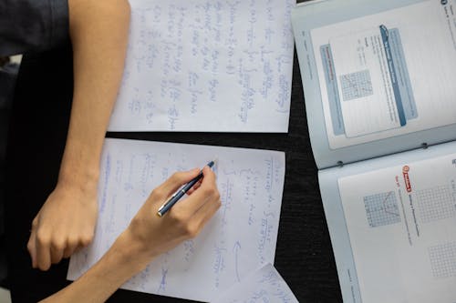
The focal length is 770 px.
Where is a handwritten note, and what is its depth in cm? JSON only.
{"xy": [221, 234], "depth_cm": 120.9}
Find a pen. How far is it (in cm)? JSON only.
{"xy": [181, 193], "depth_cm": 117.8}
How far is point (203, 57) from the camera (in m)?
1.238
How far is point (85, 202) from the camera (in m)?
1.237
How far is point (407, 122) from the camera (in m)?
1.151
